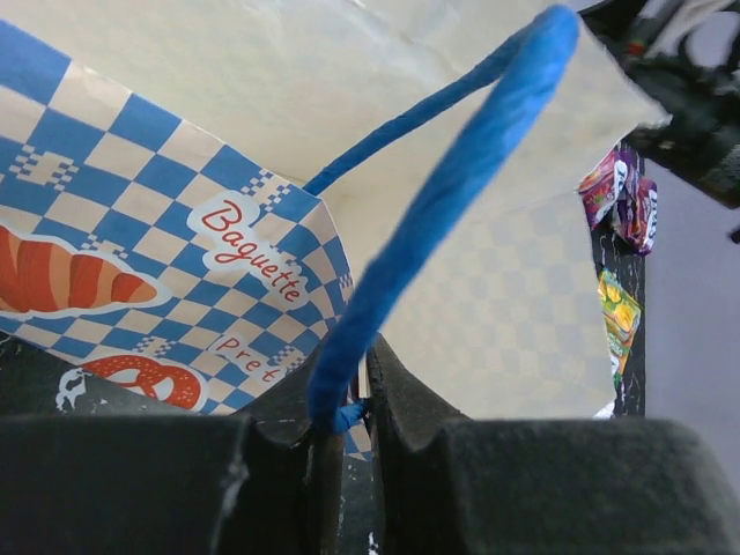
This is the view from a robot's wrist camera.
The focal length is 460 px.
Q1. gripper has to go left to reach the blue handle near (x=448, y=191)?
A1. No.

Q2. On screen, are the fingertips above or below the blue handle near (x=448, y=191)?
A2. Below.

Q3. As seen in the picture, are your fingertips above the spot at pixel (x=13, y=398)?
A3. Yes.

